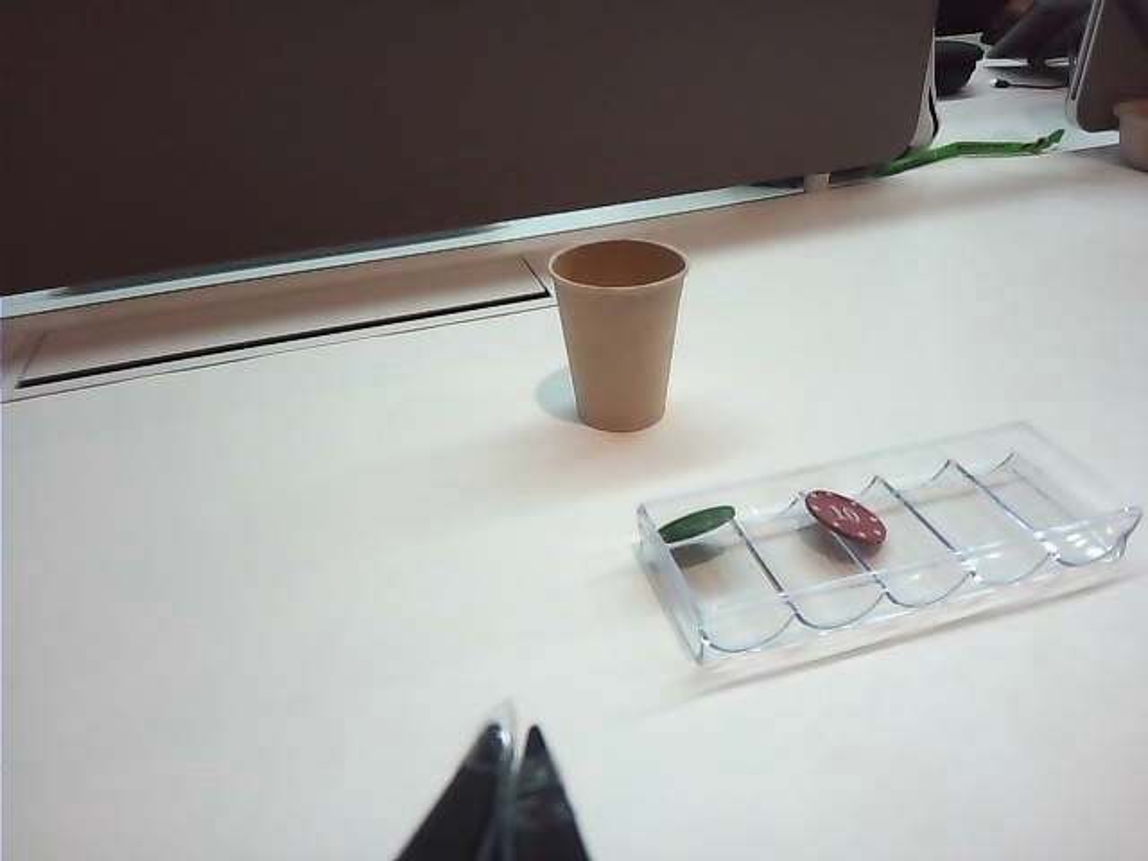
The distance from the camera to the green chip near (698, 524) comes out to 35.8 cm.
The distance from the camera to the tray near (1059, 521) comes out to 37.9 cm.
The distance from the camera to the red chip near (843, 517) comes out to 37.3 cm.
